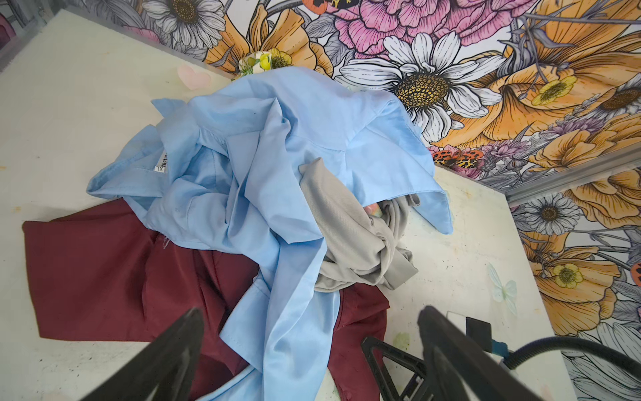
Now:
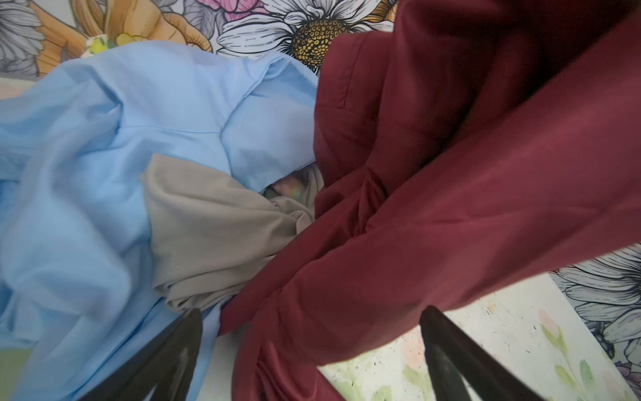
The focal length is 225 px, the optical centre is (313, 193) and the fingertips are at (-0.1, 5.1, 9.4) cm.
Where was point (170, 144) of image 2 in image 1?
[315, 155]
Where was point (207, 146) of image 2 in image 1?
[337, 162]
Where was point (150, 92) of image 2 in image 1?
[307, 115]
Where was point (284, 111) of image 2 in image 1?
[383, 145]
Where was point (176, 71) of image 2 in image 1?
[324, 103]
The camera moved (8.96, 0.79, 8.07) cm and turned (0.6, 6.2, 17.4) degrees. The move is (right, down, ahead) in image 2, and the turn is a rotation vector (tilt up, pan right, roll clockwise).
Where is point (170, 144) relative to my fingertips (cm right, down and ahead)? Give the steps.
Match in image 1: (315, 155)
Lens distortion: small
With the camera's turn undone = (315, 155) rotated by (-0.6, -6.2, -17.4) degrees = (280, 162)
Shift in x = 280 - 170 = 110 px
Pixels from centre = 280 - 313 = -33 px
Depth = (focal length * move right - pixels from centre * move ahead) / shift = (225 * 8.96 - (-33) * 8.07) / 110 = (2016 - (-266.31)) / 110 = 2282.31 / 110 = 20.7 cm
Right of the camera ~ -13.1 cm
Down from the camera ~ -4.2 cm
Offset = (right, down, depth) - fingertips = (-13.1, -4.2, 20.7) - (-0.1, 5.1, 9.4) = (-13.0, -9.3, 11.3) cm
Between the fingers? no
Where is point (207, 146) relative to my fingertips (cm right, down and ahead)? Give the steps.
Match in image 1: (337, 162)
Lens distortion: small
With the camera's turn undone = (337, 162) rotated by (-0.6, -6.2, -17.4) degrees = (303, 162)
Shift in x = 303 - 207 = 96 px
Pixels from centre = 303 - 313 = -10 px
Depth = (focal length * move right - pixels from centre * move ahead) / shift = (225 * 8.96 - (-10) * 8.07) / 96 = (2016 - (-80.7)) / 96 = 2096.7 / 96 = 21.8 cm
Right of the camera ~ -10.3 cm
Down from the camera ~ -4.2 cm
Offset = (right, down, depth) - fingertips = (-10.3, -4.2, 21.8) - (-0.1, 5.1, 9.4) = (-10.2, -9.3, 12.4) cm
Between the fingers? no
